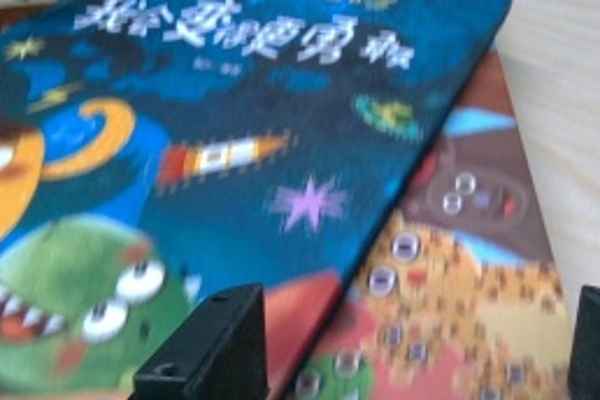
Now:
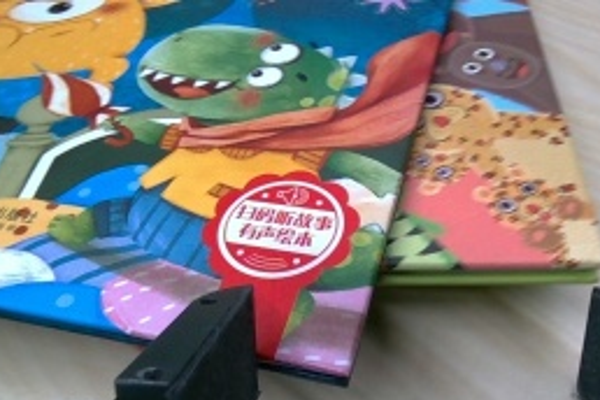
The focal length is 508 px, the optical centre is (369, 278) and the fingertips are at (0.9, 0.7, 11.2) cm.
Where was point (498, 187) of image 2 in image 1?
[481, 374]
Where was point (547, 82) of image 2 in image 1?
[537, 220]
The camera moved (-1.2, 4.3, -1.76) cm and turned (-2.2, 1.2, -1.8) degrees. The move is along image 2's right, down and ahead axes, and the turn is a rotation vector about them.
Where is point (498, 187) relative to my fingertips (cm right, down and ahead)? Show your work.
Same point in image 1: (481, 374)
Lens distortion: small
With the camera's turn undone = (481, 374) rotated by (2.2, -1.2, 1.8) degrees = (466, 357)
Disparity in y = 357 − 187 = 170 px
Pixels from centre = 357 − 278 = 79 px
Depth = (focal length × move down − pixels from centre × move ahead) ÷ disparity = (508 × 4.3 − 79 × (-1.76)) ÷ 170 = (2184.4 − (-139.04)) ÷ 170 = 2323.44 ÷ 170 = 13.7 cm
Right of the camera = (x − centre x) × depth ÷ focal length = (498 − 369) × 13.7 ÷ 508 = 3.5 cm
Down from the camera = (y − centre y) × depth ÷ focal length = (187 − 278) × 13.7 ÷ 508 = -2.5 cm
From the fingertips = (right, down, depth) − fingertips = (3.5, -2.5, 13.7) − (0.9, 0.7, 11.2) = (2.6, -3.2, 2.5) cm
Between the fingers? no
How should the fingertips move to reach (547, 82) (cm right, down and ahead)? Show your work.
Same point in image 1: (537, 220)
Lens distortion: small
With the camera's turn undone = (537, 220) rotated by (2.2, -1.2, 1.8) degrees = (528, 206)
Disparity in y = 206 − 82 = 124 px
Pixels from centre = 206 − 278 = -72 px
Depth = (focal length × move down − pixels from centre × move ahead) ÷ disparity = (508 × 4.3 − (-72) × (-1.76)) ÷ 124 = (2184.4 − 126.72) ÷ 124 = 2057.68 ÷ 124 = 16.6 cm
Right of the camera = (x − centre x) × depth ÷ focal length = (547 − 369) × 16.6 ÷ 508 = 5.8 cm
Down from the camera = (y − centre y) × depth ÷ focal length = (82 − 278) × 16.6 ÷ 508 = -6.4 cm
From the fingertips = (right, down, depth) − fingertips = (5.8, -6.4, 16.6) − (0.9, 0.7, 11.2) = (4.9, -7.1, 5.4) cm
Between the fingers? no
